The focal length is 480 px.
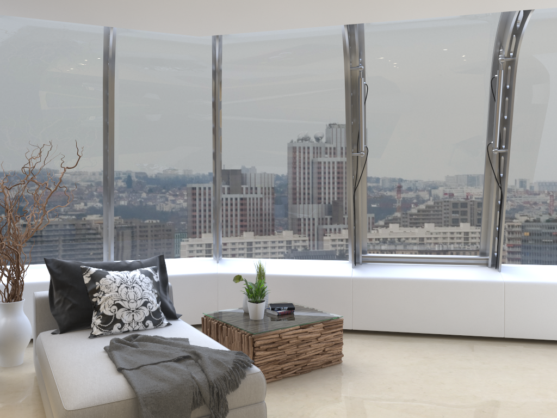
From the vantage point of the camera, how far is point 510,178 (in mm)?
5120

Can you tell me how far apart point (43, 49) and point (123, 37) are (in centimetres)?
78

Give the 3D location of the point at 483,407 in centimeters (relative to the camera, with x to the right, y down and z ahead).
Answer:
(144, 139, 339)

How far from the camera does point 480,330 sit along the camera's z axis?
4.98m

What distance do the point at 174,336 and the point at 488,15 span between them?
12.9ft

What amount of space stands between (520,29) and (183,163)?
368 cm

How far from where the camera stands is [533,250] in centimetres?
530

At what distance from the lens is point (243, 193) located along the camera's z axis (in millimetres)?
5791

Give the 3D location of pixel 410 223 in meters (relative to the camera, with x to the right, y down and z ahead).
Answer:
(1.50, 0.17, 5.49)

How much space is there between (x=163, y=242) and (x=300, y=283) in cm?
175

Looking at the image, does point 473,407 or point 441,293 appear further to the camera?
point 441,293

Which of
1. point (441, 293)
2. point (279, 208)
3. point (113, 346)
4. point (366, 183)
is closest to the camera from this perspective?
point (113, 346)

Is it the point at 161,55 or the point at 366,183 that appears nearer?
the point at 161,55

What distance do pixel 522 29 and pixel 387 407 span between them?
3.39 metres

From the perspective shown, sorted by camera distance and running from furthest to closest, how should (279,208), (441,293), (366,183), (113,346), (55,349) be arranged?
1. (279,208)
2. (366,183)
3. (441,293)
4. (55,349)
5. (113,346)

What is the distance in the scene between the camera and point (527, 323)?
4884mm

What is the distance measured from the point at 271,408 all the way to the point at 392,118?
127 inches

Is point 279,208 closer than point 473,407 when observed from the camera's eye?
No

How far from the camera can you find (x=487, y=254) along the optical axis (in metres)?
5.26

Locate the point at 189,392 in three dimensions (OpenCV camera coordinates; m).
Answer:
(-0.49, 1.01, 2.64)

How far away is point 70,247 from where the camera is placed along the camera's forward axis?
5.48 m

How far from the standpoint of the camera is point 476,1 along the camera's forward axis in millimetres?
3505

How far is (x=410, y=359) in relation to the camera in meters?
4.43
